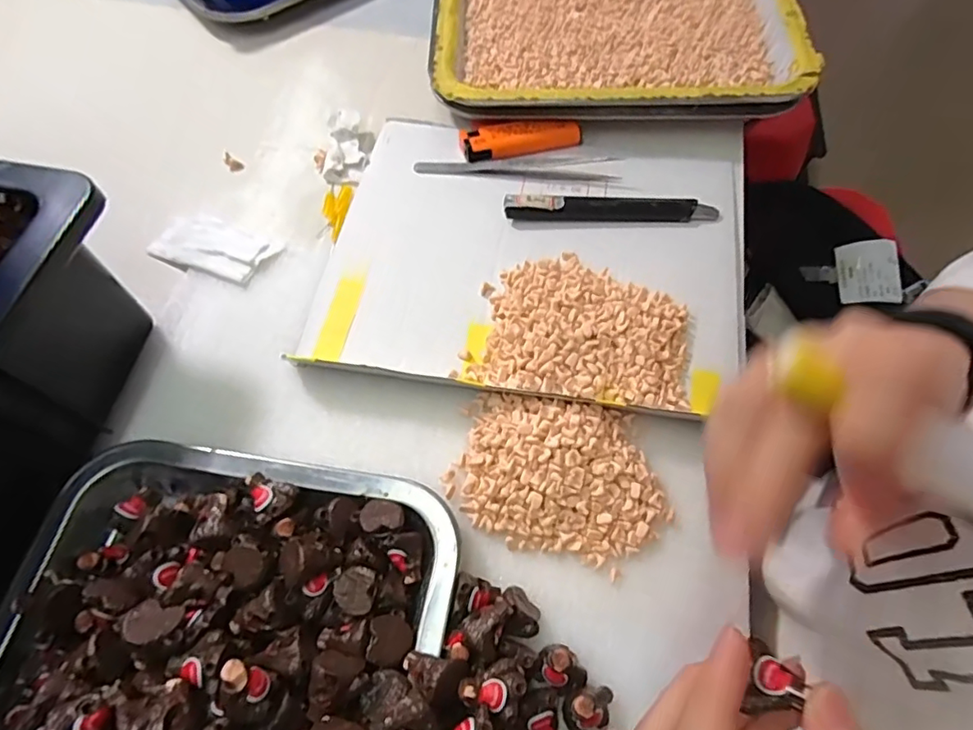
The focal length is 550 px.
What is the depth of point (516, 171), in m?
0.357
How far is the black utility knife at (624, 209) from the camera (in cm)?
34.5
